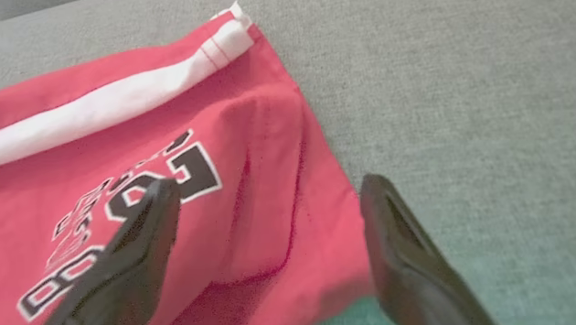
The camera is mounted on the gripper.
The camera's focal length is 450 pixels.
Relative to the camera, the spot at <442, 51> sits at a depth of 7in.
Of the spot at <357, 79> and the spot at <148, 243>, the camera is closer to the spot at <148, 243>.
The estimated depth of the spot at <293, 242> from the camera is 6in.
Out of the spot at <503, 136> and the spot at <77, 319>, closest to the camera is the spot at <77, 319>.
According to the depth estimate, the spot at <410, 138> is 6in from the camera.
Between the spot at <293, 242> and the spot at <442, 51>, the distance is 4in.
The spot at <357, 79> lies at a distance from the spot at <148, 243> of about 5in.
